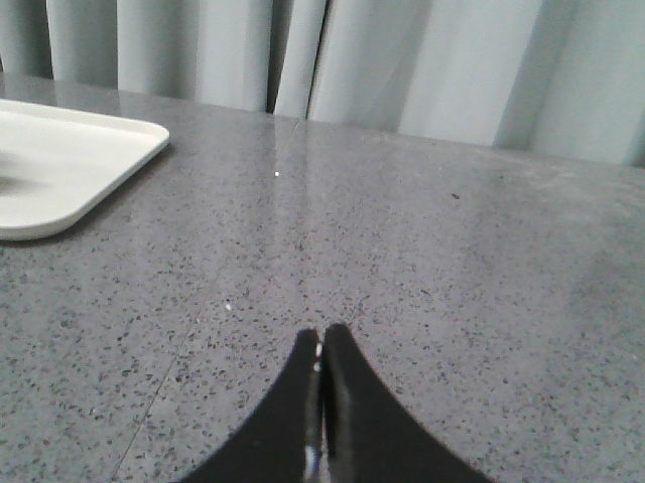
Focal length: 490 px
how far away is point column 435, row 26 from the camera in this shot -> 56.6 cm
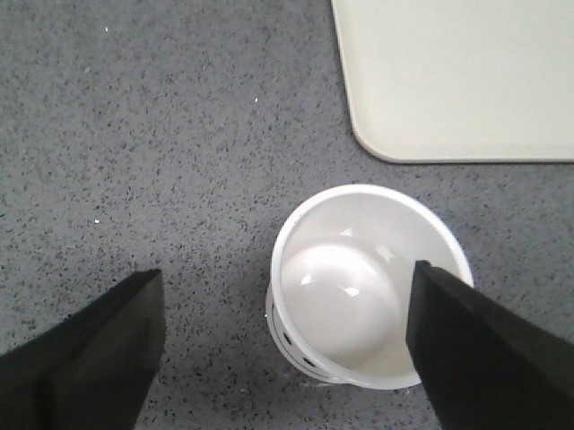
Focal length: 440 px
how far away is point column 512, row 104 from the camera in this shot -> 37.1 cm
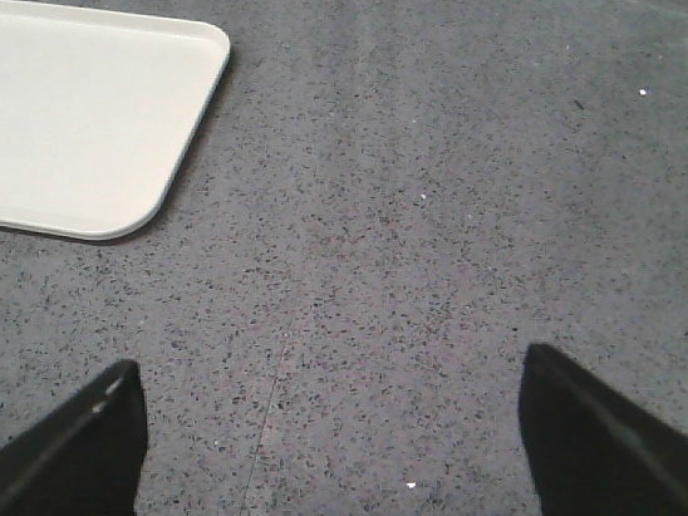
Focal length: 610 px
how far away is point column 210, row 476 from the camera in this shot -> 28.4 cm
